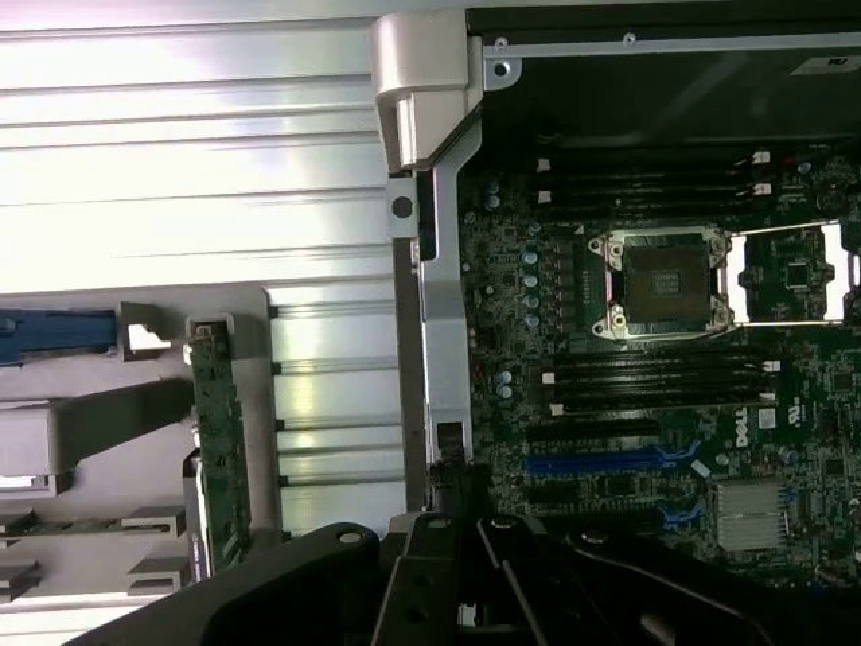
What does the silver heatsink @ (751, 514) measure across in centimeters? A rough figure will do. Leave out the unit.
4

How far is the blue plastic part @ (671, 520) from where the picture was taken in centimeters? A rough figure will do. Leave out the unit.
35

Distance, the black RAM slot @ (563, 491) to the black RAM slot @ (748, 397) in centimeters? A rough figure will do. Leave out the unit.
14

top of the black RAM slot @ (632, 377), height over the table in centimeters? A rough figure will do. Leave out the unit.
2

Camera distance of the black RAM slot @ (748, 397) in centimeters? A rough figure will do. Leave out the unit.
35

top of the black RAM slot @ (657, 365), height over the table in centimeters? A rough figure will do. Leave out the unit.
2

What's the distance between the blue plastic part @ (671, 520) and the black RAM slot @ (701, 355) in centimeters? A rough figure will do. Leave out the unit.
11

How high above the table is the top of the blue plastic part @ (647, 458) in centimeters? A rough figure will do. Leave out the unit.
3

